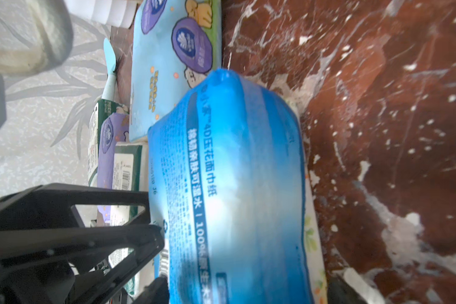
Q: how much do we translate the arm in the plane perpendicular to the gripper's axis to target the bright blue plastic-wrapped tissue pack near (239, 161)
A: 0.1 in left, 2.0 in up
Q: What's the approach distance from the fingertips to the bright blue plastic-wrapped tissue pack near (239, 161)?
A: 0.7 in
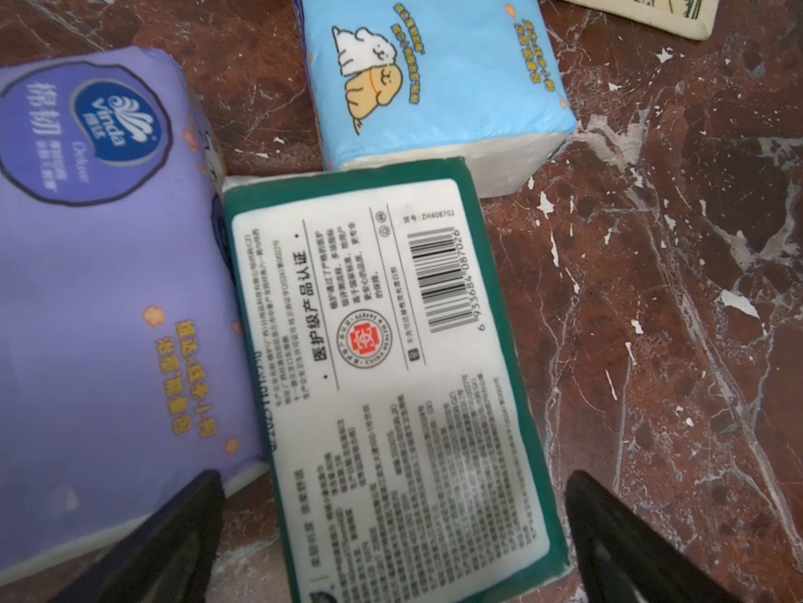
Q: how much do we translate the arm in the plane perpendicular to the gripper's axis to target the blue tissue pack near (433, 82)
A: 0.5 in right, 3.9 in up
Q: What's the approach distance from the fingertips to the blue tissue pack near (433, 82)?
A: 3.1 in
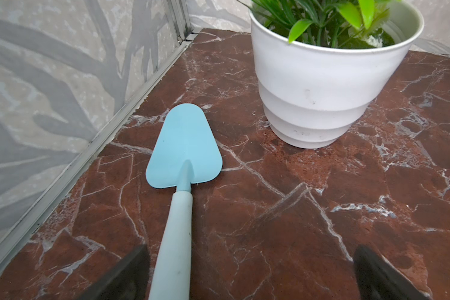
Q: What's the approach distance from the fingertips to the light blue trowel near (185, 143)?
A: 4.9 in
